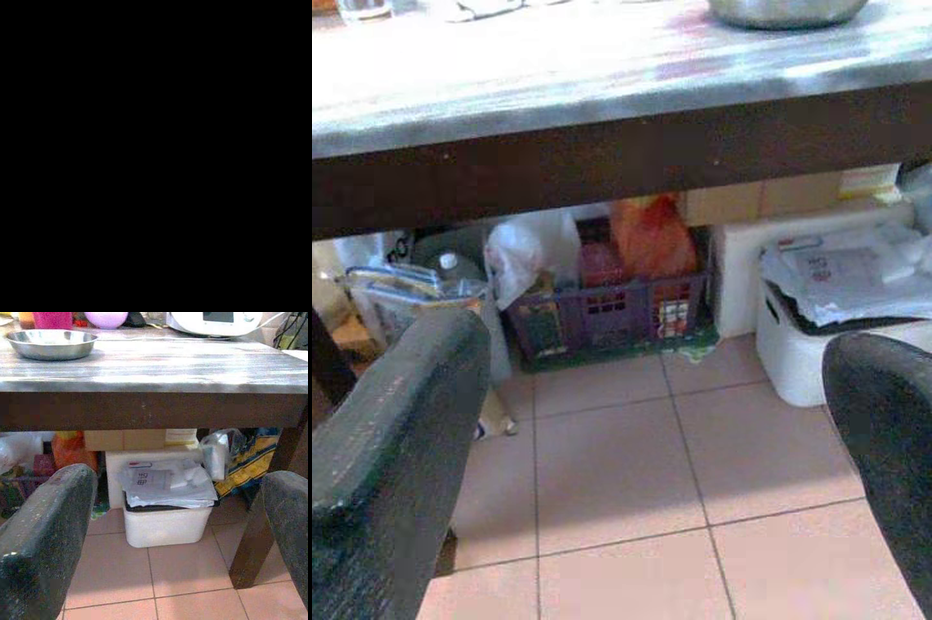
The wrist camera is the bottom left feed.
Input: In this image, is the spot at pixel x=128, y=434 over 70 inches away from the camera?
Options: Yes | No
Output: No
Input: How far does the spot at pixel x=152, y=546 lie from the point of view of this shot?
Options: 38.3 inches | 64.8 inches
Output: 38.3 inches
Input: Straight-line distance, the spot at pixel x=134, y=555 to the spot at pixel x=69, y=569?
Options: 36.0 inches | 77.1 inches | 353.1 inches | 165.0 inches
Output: 36.0 inches
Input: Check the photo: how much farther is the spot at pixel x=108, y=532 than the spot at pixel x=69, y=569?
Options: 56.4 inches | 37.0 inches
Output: 37.0 inches
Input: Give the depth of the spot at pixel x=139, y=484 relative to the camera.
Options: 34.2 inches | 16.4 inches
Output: 34.2 inches
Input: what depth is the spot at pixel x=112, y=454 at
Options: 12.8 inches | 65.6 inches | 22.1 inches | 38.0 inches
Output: 38.0 inches
